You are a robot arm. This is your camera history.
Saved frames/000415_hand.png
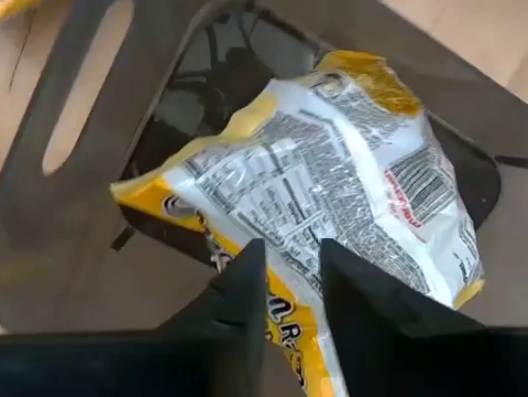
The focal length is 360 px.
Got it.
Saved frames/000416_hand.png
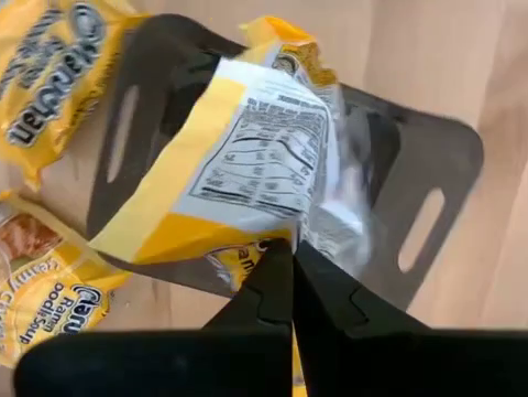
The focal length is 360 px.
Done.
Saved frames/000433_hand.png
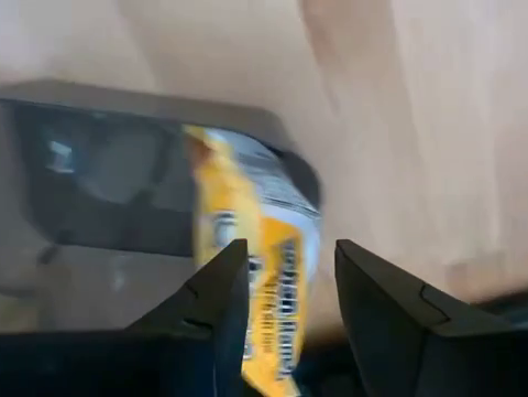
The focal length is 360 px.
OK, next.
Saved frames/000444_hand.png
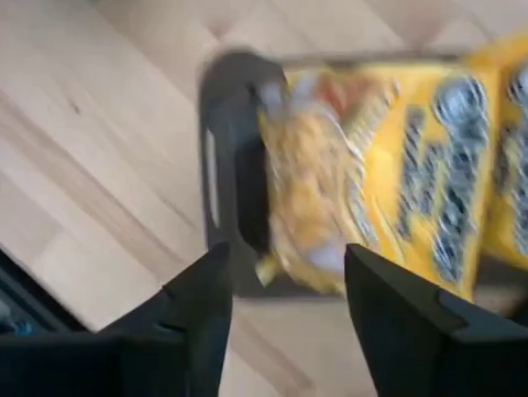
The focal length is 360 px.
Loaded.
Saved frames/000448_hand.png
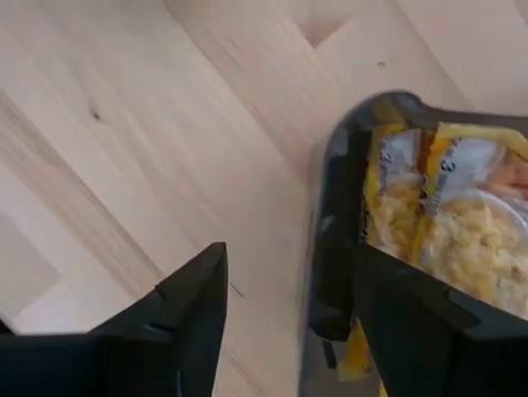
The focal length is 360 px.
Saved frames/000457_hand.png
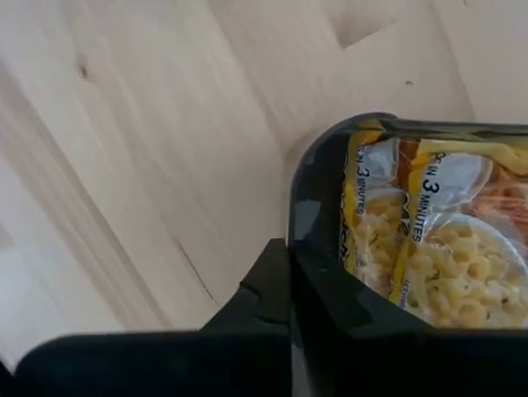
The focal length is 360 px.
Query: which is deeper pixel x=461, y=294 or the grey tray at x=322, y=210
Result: grey tray at x=322, y=210
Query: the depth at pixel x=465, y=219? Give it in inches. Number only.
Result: 4.5
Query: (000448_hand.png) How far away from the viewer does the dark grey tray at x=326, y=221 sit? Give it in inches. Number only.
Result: 7.7
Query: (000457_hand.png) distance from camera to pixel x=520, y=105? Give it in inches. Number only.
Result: 7.0
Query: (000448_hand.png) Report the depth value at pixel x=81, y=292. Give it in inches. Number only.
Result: 8.1
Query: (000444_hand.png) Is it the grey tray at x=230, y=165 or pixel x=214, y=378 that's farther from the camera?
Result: grey tray at x=230, y=165
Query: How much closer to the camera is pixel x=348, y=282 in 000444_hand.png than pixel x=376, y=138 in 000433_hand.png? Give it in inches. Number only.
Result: 5.3
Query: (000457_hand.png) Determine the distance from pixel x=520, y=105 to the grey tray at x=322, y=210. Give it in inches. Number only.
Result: 4.5
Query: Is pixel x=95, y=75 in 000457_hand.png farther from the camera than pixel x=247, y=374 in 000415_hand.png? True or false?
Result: True.
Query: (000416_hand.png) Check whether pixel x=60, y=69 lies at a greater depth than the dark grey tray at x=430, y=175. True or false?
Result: False.
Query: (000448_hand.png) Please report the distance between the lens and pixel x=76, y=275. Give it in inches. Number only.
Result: 8.0
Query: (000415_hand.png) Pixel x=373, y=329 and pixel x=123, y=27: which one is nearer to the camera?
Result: pixel x=373, y=329
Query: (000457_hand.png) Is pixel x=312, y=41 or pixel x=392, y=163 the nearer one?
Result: pixel x=392, y=163
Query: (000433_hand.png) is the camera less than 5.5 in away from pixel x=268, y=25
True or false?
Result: False.
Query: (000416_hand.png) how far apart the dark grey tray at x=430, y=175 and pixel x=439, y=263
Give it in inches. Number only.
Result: 3.2
